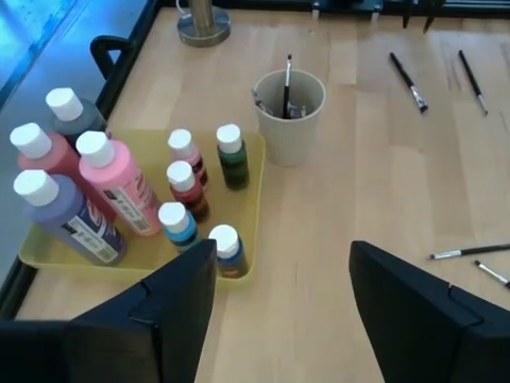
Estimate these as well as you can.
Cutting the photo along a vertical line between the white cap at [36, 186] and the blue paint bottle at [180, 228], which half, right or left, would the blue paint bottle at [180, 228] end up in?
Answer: right
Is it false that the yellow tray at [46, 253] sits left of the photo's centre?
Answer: no
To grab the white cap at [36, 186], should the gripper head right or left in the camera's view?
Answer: left
